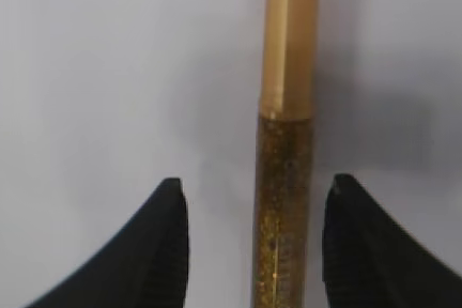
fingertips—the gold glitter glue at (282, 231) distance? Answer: 1.8 centimetres
